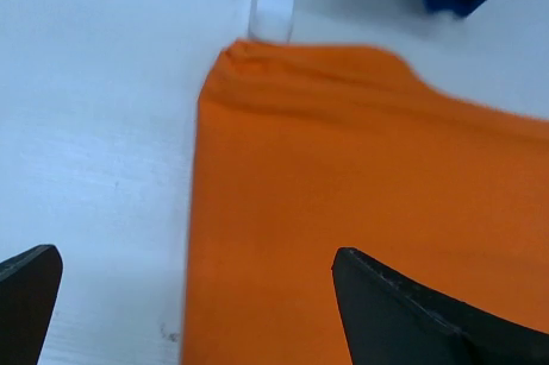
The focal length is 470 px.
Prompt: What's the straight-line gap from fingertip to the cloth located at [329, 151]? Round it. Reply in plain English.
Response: The gap between the jaw tips and the cloth located at [329, 151] is about 23 cm.

